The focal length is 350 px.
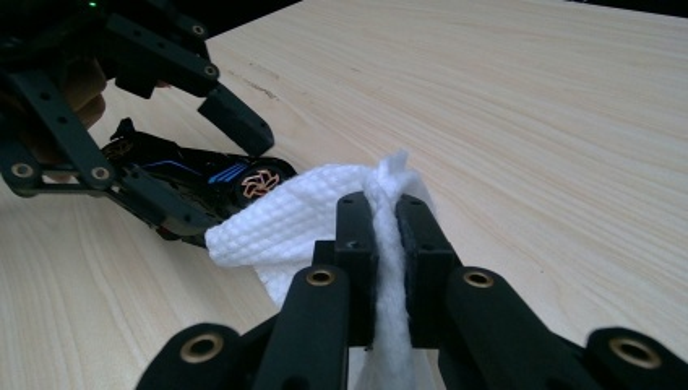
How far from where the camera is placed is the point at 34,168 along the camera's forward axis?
122 mm

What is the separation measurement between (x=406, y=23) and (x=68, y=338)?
1.364 feet

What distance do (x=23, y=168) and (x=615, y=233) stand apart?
0.264 meters

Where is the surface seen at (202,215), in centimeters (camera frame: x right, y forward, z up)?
(-6.0, 15.1, -0.8)

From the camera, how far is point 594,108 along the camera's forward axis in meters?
0.258

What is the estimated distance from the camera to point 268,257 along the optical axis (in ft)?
0.417

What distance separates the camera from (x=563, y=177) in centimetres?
21.4

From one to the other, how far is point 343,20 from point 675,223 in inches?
15.29

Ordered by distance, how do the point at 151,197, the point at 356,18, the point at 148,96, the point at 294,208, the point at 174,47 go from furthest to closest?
the point at 356,18
the point at 148,96
the point at 174,47
the point at 151,197
the point at 294,208

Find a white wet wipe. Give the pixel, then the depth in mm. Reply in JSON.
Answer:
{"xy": [325, 215], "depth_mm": 120}

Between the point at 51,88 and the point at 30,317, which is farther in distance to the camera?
the point at 30,317

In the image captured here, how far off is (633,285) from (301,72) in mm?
311

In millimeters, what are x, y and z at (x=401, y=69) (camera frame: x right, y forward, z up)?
(56, 334, 121)

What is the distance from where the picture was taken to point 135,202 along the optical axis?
0.144 metres

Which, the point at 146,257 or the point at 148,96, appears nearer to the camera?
the point at 148,96

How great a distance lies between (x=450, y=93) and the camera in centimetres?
29.5

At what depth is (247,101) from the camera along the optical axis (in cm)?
32.8

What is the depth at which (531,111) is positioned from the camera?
264mm
